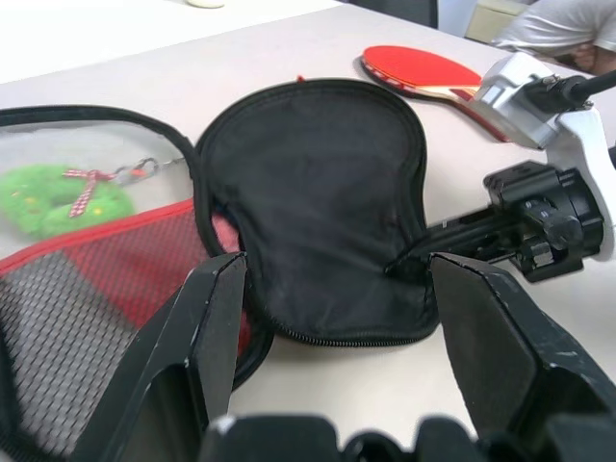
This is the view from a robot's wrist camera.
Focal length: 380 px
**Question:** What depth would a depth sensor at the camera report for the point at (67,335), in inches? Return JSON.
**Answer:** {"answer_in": 6}

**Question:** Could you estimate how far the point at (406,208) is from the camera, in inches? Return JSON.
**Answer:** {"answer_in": 10}

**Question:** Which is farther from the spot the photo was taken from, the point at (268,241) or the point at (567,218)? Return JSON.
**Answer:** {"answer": "point at (268,241)"}

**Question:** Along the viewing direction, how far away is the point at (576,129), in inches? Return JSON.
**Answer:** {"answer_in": 6}

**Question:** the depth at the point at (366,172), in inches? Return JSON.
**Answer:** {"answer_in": 11}

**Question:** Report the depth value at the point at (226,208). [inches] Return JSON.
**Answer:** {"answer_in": 9}

